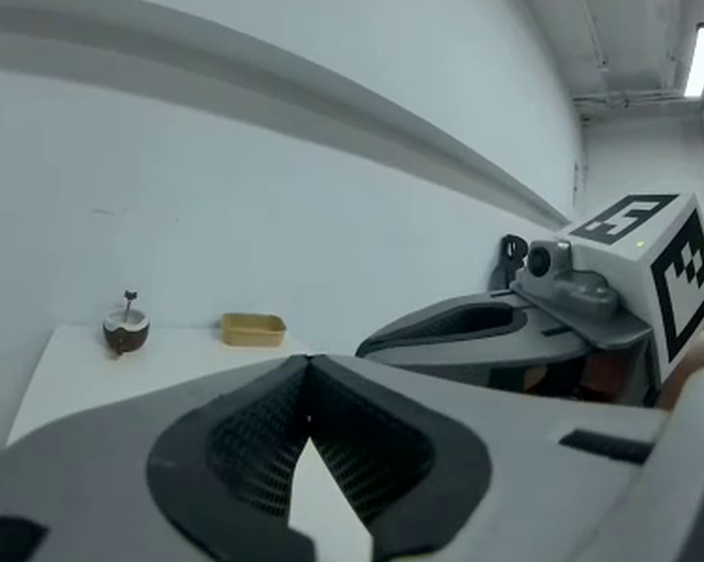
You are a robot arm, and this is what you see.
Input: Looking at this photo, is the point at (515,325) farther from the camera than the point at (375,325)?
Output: No.
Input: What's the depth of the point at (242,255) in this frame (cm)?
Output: Roughly 76.6 cm.
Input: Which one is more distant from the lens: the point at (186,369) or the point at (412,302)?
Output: The point at (412,302).
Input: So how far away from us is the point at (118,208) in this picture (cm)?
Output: Roughly 51.9 cm.
